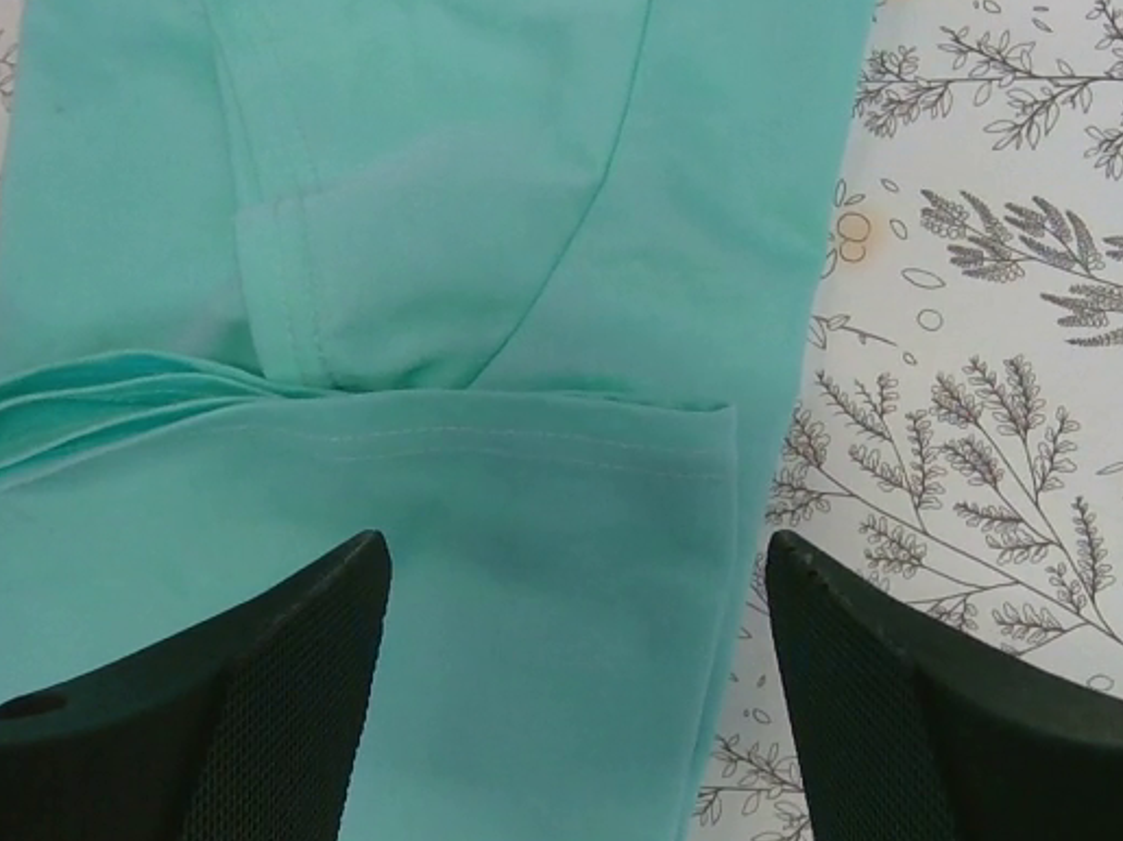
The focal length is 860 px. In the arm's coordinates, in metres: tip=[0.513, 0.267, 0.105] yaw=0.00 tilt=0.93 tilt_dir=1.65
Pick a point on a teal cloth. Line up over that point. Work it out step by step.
Teal cloth: at (411, 232)
Going straight down, the gripper lands at: (610, 528)
Gap right in the image ≈ -0.055 m
Gap up in the image ≈ 0.081 m
Image right, in the arm's axes = (cos(yaw), sin(yaw)) = (cos(0.00), sin(0.00)) = (1.000, 0.000)
Image up, in the arm's axes = (-sin(yaw), cos(yaw)) = (0.000, 1.000)
Move = gap right · image right + gap up · image up = -0.055 · (1.000, 0.000) + 0.081 · (0.000, 1.000) = (-0.055, 0.081) m
Target = tip + move = (0.513, 0.267) + (-0.055, 0.081) = (0.458, 0.348) m
Length of the move = √((-0.055)² + 0.081²) = 0.098 m
Already lined up (within 0.02 m)? 0.098 ≥ 0.02, so no
